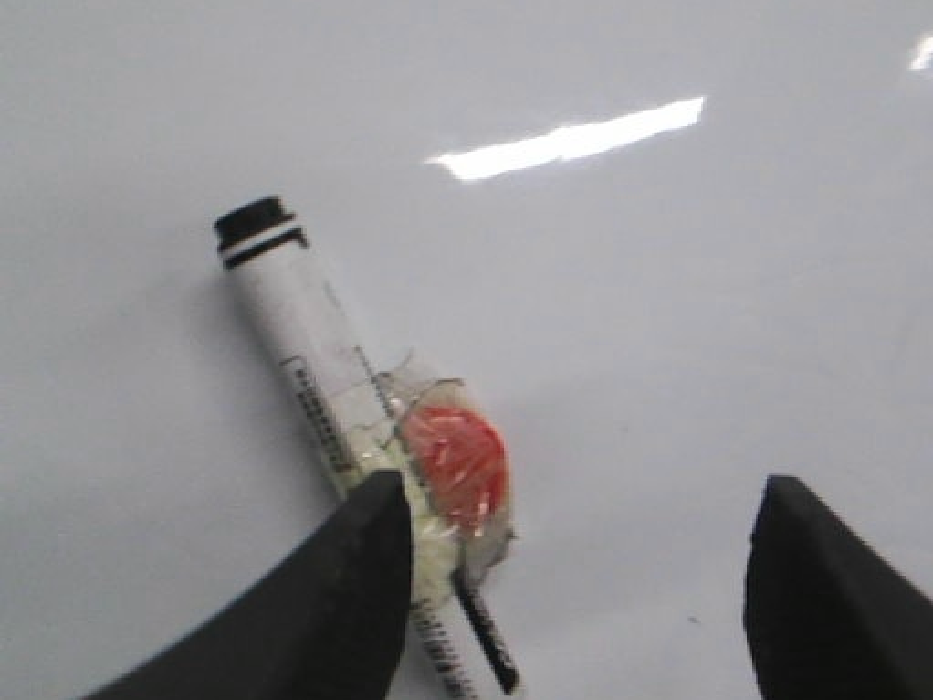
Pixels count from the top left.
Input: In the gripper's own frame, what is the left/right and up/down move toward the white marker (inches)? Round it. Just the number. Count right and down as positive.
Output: (-2, -1)
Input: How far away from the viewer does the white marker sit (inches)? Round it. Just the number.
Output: 6
